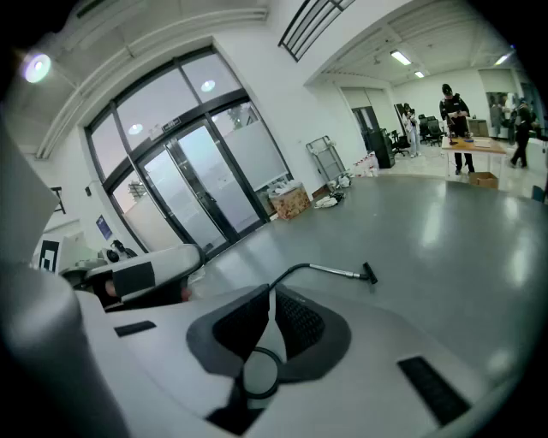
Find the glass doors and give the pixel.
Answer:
(198,185)

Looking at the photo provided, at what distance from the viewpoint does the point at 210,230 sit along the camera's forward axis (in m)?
2.337

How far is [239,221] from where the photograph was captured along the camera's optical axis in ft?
8.290

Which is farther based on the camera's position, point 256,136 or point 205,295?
point 256,136

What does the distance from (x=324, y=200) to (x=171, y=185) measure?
2.685m

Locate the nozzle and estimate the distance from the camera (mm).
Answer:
[370,272], 782 mm

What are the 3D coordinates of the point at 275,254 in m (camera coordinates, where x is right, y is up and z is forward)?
(0.023, -0.424, 1.650)

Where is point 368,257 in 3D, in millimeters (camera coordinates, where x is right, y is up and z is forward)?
(811, -301, 945)

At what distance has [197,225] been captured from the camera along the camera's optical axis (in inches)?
88.12

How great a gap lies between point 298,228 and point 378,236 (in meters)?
1.087

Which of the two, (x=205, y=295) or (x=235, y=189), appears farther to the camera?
(x=235, y=189)

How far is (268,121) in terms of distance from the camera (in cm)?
203.7

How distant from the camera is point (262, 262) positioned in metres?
1.634

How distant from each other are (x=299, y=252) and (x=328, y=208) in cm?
98.8

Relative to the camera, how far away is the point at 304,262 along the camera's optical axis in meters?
1.292

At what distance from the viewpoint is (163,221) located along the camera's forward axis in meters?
1.987

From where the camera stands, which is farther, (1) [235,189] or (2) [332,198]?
(1) [235,189]

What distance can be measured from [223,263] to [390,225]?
238.3 centimetres

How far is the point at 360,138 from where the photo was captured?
2.679m
